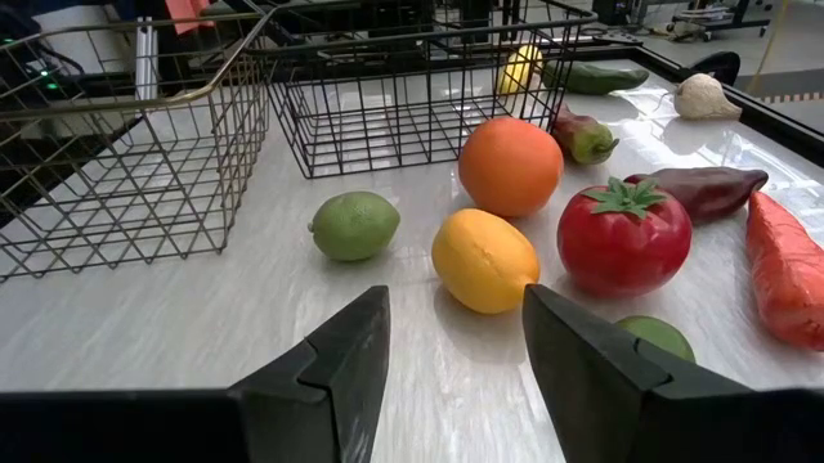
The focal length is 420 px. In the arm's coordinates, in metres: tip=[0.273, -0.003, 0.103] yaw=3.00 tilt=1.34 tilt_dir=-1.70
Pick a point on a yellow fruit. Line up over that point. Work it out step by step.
Yellow fruit: pixel (486, 261)
Spot straight below the gripper: below the image
Error right in the image ~ 0.022 m
Error up in the image ~ 0.099 m
Image right, in the arm's axes = (cos(yaw), sin(yaw)) = (cos(3.00), sin(3.00)) = (-0.990, 0.141)
Image up, in the arm's axes = (-sin(yaw), cos(yaw)) = (-0.141, -0.990)
Move = error right * image right + error up * image up = 0.022 * (-0.990, 0.141) + 0.099 * (-0.141, -0.990) = (-0.036, -0.095) m
Goal = tip + move = (0.273, -0.003) + (-0.036, -0.095) = (0.237, -0.098) m
Distance to move = sqrt((-0.036)**2 + (-0.095)**2) = 0.102 m
Lined up before the move (within 0.02 m)? 0.102 >= 0.02, so no
